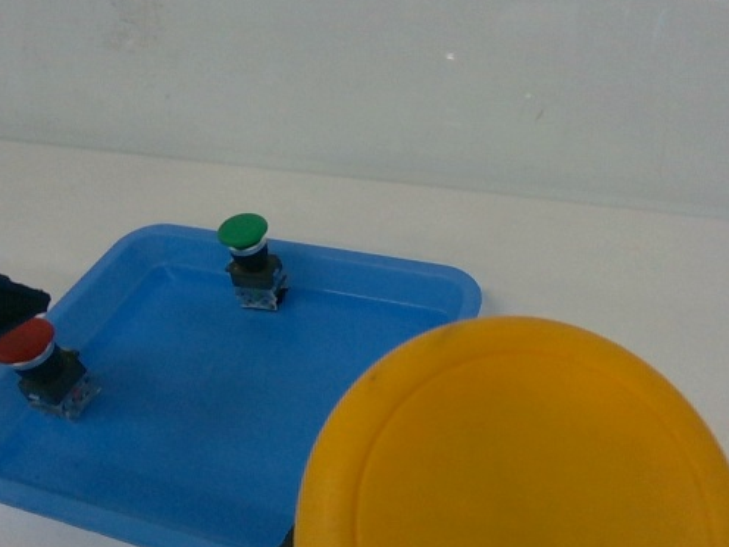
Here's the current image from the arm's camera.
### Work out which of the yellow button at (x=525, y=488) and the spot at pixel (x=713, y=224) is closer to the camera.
yellow button at (x=525, y=488)

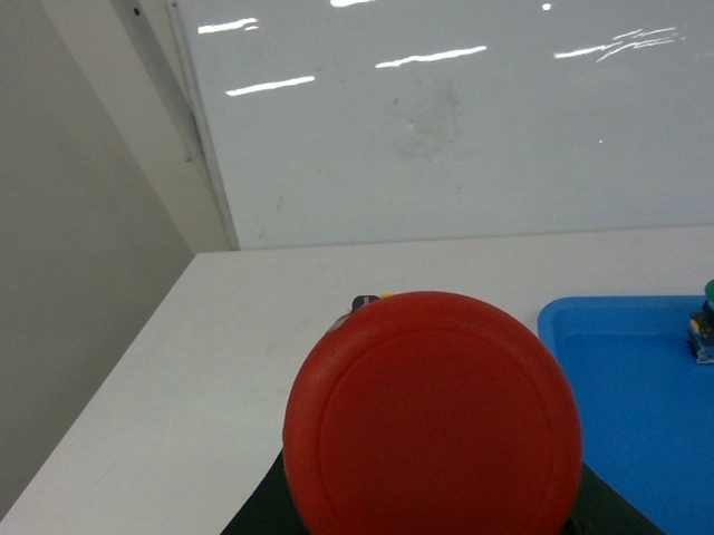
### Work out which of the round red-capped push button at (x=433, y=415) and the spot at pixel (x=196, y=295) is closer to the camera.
round red-capped push button at (x=433, y=415)

